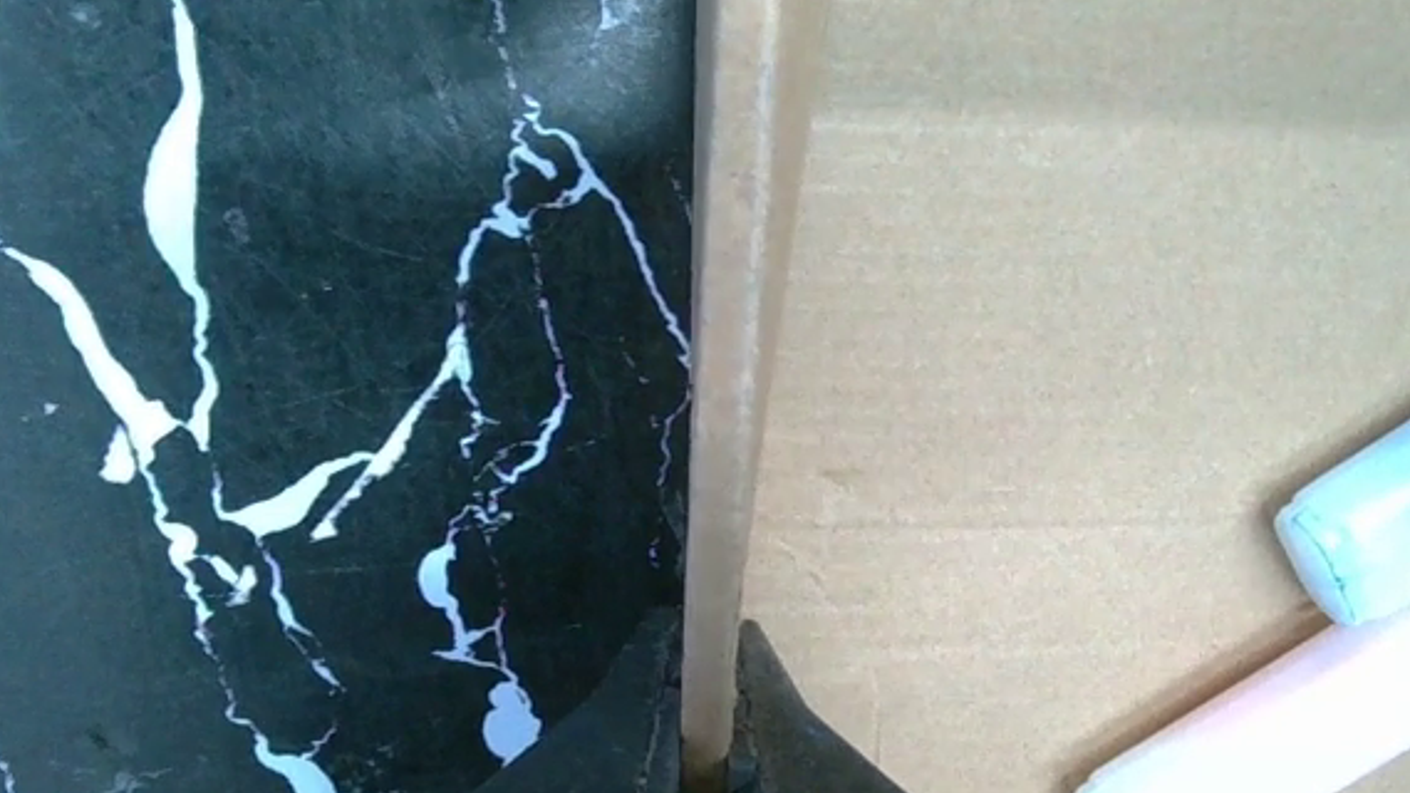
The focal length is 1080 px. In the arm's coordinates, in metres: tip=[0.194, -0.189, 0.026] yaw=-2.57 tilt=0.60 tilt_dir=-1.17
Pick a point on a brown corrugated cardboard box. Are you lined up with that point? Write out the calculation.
Brown corrugated cardboard box: pixel (1225, 174)
Where the gripper would land if lowered vertically: (697, 612)
Offset right in the image ~ 0.071 m
Offset up in the image ~ 0.062 m
Image right, in the arm's axes = (cos(yaw), sin(yaw)) = (cos(-2.57), sin(-2.57)) = (-0.841, -0.541)
Image up, in the arm's axes = (-sin(yaw), cos(yaw)) = (0.541, -0.841)
Move = offset right * image right + offset up * image up = 0.071 * (-0.841, -0.541) + 0.062 * (0.541, -0.841) = (-0.026, -0.091) m
Target = tip + move = (0.194, -0.189) + (-0.026, -0.091) = (0.168, -0.280) m
Length of the move = sqrt((-0.026)**2 + (-0.091)**2) = 0.095 m
Lined up (within 0.02 m)? 0.095 >= 0.02, so no
